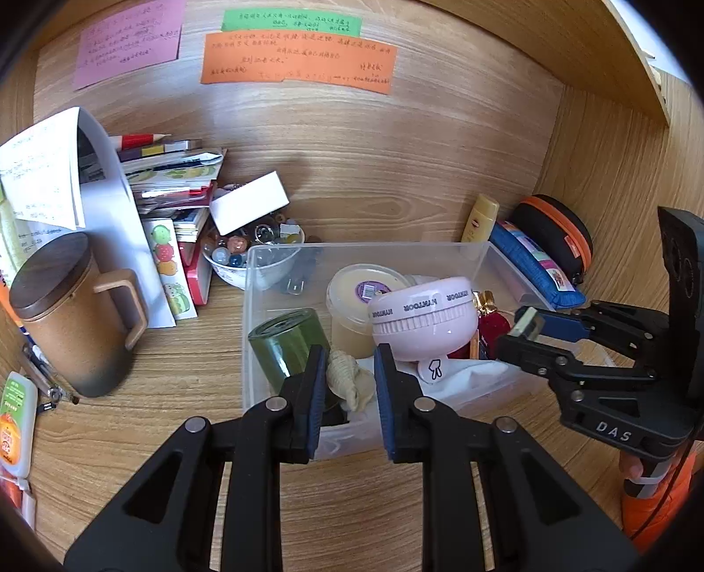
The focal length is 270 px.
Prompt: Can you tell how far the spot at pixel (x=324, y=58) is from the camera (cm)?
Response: 20.9

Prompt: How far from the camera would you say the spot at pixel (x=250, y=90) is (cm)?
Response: 21.3

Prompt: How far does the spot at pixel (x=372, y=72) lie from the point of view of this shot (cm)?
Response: 23.1

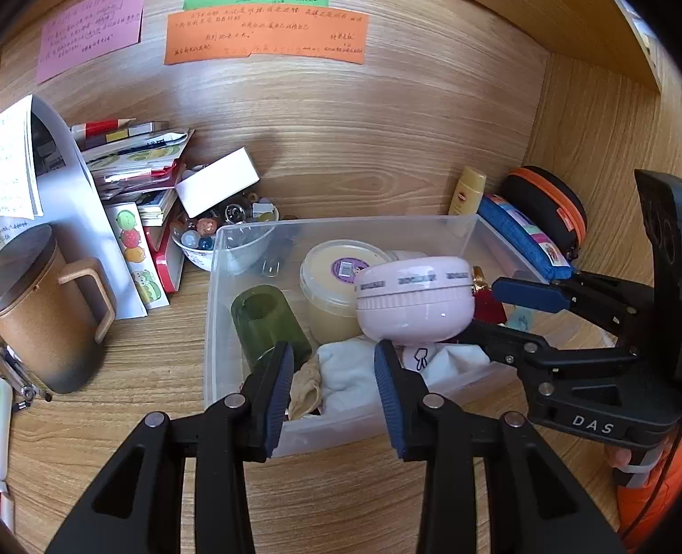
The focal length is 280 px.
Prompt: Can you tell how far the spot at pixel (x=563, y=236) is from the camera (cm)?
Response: 27.7

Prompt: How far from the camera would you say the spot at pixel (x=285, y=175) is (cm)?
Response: 29.8

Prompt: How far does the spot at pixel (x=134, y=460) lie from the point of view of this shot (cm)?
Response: 4.6

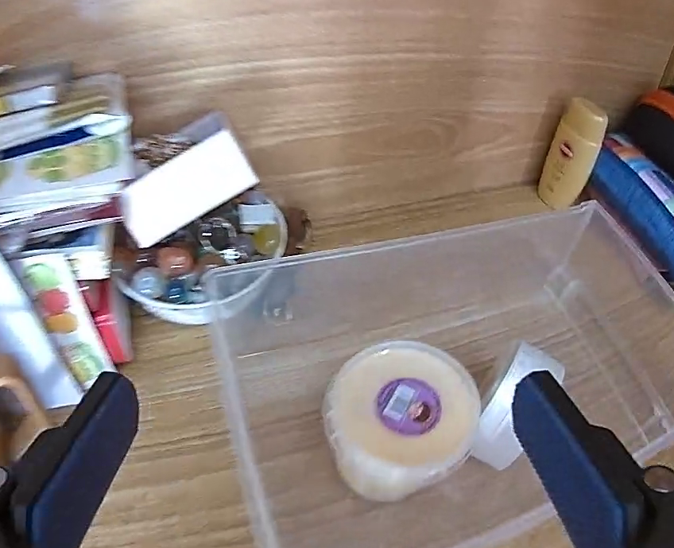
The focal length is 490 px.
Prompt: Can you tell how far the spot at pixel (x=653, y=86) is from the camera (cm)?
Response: 39.9

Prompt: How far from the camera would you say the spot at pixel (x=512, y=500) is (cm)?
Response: 23.7

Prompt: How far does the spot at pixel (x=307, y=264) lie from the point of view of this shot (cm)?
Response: 24.9

